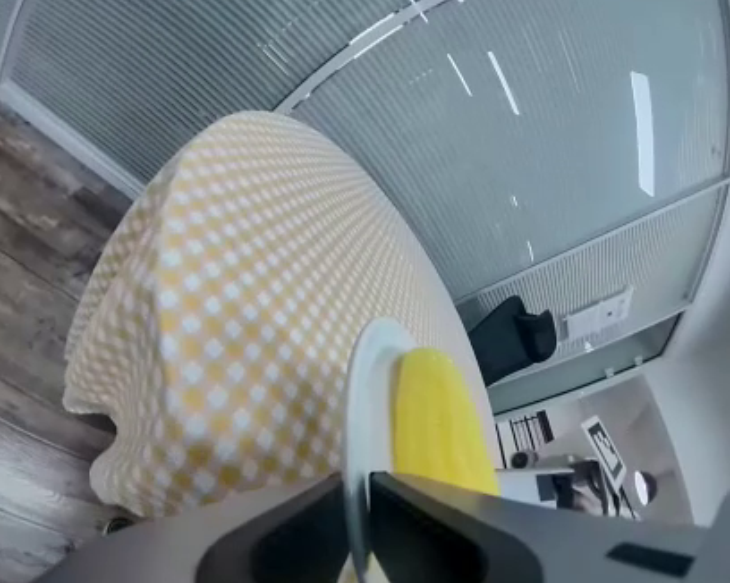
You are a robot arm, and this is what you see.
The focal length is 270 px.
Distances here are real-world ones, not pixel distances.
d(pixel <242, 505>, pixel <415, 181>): 103.0 centimeters
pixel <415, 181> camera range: 95.6 centimeters
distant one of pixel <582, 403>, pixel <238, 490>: pixel <582, 403>
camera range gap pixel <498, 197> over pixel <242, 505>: 92.6 centimeters
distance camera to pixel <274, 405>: 15.4 centimeters
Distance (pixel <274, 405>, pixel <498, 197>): 109.7 centimeters
